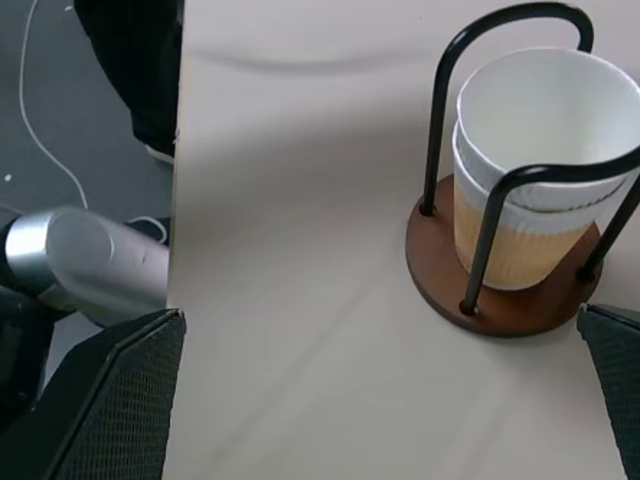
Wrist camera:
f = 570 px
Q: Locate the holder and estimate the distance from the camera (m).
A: (541, 169), 0.204 m
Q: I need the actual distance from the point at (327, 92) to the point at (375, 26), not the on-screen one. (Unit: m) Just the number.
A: 0.075
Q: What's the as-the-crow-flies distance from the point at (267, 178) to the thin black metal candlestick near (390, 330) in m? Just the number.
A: not in view
